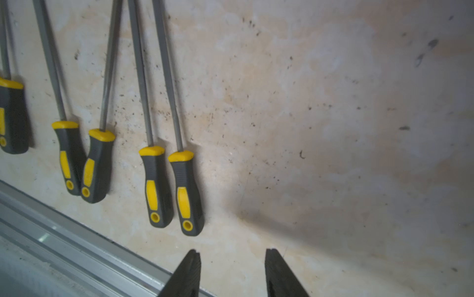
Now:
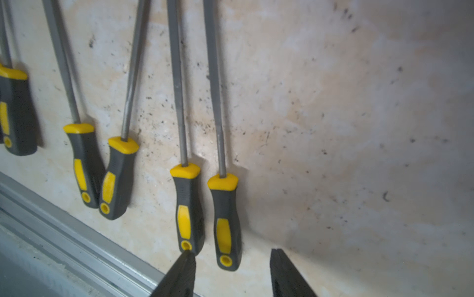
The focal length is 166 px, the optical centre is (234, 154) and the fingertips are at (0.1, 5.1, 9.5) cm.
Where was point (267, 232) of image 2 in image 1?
[222, 199]
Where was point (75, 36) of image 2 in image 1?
[64, 51]
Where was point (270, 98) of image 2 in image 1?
[210, 87]
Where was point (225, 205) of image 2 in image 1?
[183, 175]
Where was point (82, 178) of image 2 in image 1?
[66, 167]
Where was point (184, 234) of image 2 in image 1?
[153, 206]
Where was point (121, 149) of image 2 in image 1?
[99, 137]
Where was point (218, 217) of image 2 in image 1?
[178, 186]
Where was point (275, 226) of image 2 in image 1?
[227, 192]
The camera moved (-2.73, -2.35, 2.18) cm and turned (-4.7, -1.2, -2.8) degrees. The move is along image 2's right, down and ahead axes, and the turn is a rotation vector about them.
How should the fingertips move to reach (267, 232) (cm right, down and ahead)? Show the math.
Match in image 1: (222, 199)
Lens distortion: small
Corrected for the turn = (222, 199) rotated by (4.7, 1.2, 2.8) degrees = (224, 184)
Parallax in y = 184 - 232 = -48 px
Pixels from centre = 184 - 154 = 30 px
Depth = (focal length * move down - pixels from centre * move ahead) / parallax = (166 * (-2.35) - 30 * 2.18) / (-48) = (-390.1 - 65.4) / (-48) = -455.5 / (-48) = 9.5 cm
Right of the camera: about 1.9 cm
Down from the camera: about 4.1 cm
From the fingertips = (right, down, depth) - fingertips = (1.9, 4.1, 9.5) - (0.1, 5.1, 9.5) = (1.8, -1.0, 0.0) cm
Between the fingers? yes
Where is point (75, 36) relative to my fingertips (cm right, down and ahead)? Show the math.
Match in image 1: (64, 51)
Lens distortion: small, but non-square pixels can throw off triangulation
Estimated depth: about 9.9 cm
Right of the camera: about -9.5 cm
Down from the camera: about -6.6 cm
From the fingertips = (right, down, depth) - fingertips = (-9.5, -6.6, 9.9) - (0.1, 5.1, 9.5) = (-9.6, -11.7, 0.4) cm
Between the fingers? no
